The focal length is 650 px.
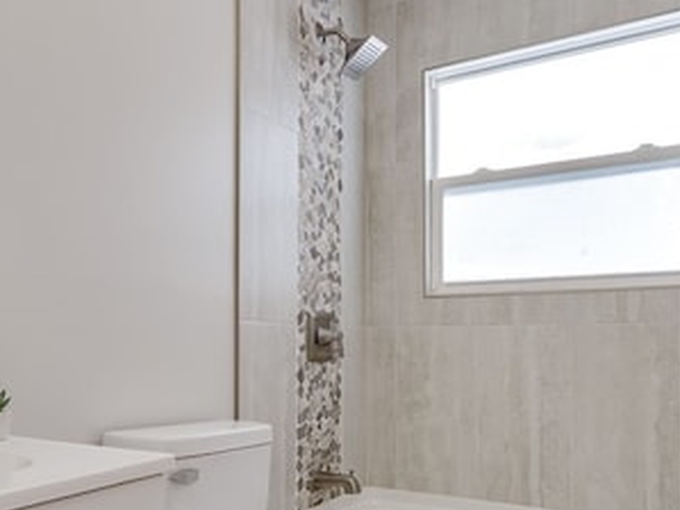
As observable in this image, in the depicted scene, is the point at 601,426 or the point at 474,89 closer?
the point at 601,426

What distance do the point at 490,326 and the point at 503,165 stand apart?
24.0 inches

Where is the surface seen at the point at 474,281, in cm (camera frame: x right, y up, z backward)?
(50, -11, -251)

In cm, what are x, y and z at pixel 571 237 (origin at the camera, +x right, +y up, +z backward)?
(80, 4, -238)

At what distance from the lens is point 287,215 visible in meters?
2.23

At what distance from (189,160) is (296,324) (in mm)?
685

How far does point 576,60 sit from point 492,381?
3.85 feet

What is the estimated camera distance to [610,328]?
223 centimetres

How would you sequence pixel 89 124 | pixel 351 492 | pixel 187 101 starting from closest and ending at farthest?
pixel 89 124 → pixel 187 101 → pixel 351 492

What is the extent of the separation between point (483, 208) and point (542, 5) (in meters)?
0.72

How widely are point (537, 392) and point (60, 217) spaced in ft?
5.49

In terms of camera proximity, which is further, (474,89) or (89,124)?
(474,89)

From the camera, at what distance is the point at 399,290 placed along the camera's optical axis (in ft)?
8.57

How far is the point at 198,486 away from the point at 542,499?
1352 millimetres

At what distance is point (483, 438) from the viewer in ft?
7.74

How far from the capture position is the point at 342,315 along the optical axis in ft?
8.23

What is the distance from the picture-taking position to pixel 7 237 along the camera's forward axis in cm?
129

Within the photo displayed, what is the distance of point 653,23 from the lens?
7.68 ft

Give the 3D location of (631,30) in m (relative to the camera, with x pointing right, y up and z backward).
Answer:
(0.96, 0.73, -2.38)

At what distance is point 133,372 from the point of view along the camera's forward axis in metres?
1.56

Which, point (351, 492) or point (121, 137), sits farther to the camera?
point (351, 492)

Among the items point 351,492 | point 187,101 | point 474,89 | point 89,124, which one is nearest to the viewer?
point 89,124

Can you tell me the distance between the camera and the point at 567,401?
2252 millimetres
